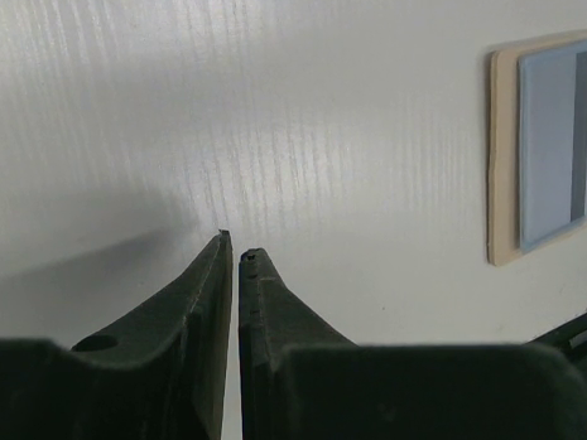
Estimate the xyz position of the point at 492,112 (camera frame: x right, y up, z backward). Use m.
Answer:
(0.088, 0.048, -0.224)

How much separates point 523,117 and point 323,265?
0.114m

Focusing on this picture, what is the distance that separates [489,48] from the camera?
0.719 ft

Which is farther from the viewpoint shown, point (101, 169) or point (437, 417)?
point (101, 169)

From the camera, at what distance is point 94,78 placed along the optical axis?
14.4 centimetres

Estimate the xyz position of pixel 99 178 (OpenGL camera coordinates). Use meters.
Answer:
(-0.062, 0.013, -0.151)

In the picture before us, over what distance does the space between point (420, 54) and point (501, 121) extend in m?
0.053

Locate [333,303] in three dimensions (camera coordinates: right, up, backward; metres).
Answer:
(0.016, -0.035, -0.211)

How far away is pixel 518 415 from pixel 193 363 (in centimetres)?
7.3

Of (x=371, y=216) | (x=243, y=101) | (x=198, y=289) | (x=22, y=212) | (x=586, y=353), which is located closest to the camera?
(x=198, y=289)

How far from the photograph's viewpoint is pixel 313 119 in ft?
0.606

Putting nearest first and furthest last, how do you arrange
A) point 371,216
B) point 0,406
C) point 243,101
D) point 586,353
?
1. point 0,406
2. point 243,101
3. point 371,216
4. point 586,353

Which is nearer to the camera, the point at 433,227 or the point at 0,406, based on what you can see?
the point at 0,406

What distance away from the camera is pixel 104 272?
0.523ft

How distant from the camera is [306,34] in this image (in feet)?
0.573

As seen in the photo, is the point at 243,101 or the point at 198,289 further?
the point at 243,101

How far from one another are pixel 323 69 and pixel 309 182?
0.138ft

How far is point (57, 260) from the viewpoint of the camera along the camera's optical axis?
0.151 meters

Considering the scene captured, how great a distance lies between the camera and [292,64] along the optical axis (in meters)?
0.175

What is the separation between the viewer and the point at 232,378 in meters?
0.194

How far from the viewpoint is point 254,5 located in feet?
0.534

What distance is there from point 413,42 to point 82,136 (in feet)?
0.435

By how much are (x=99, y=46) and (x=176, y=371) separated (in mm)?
107
